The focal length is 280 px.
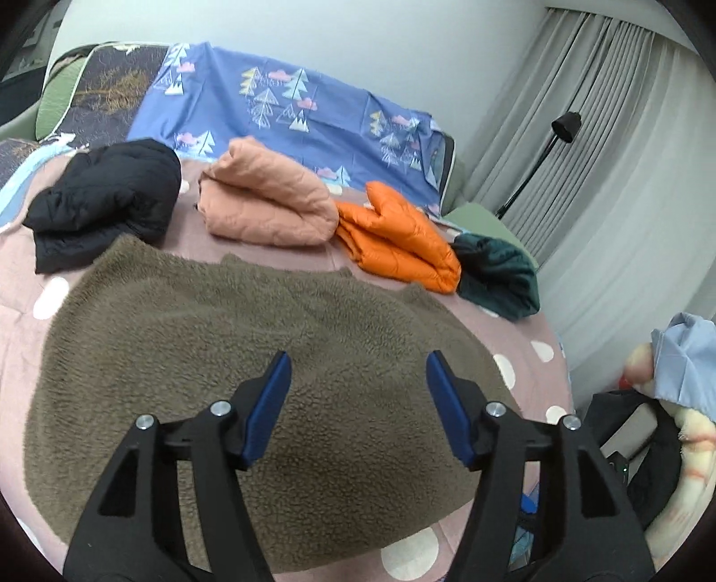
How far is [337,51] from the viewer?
925mm

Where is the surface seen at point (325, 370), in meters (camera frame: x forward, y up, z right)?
(0.225, -0.071, -0.028)

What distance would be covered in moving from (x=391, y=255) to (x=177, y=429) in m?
0.43

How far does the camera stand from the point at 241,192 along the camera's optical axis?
1.262 ft

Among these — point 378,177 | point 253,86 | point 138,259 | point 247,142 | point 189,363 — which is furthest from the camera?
point 378,177

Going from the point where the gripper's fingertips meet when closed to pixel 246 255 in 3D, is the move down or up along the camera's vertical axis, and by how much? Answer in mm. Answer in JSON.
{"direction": "up", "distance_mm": 81}

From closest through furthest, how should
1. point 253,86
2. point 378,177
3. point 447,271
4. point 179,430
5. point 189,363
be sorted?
point 179,430 < point 189,363 < point 447,271 < point 253,86 < point 378,177

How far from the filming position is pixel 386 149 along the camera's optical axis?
1158mm

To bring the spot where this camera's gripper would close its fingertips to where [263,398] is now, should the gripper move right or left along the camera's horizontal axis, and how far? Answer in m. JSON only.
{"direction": "left", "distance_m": 0.033}

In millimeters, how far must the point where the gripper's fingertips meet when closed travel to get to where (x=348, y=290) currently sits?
186

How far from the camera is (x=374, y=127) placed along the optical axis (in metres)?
1.10

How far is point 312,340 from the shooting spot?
0.25 meters

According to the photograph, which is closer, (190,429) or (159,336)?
(190,429)

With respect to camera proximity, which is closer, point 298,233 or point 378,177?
point 298,233

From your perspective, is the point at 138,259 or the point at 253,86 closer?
the point at 138,259

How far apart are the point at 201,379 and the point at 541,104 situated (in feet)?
6.00

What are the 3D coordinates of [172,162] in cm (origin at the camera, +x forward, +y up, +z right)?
(36.9, 22.1, -33.3)

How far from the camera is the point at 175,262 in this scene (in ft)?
0.81

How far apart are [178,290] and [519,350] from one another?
594 mm

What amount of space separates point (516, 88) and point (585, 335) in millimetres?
1501

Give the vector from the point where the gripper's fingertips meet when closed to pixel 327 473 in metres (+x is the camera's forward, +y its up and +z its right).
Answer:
(0.028, -0.095, -0.022)

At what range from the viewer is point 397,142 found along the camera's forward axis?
116.5 cm

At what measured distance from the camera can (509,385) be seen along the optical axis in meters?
0.40

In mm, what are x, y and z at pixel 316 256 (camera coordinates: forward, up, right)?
(449, 51, -71)

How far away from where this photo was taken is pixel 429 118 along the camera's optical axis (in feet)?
3.90

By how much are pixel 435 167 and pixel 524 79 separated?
3.151 feet

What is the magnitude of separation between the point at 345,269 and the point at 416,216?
0.20 meters
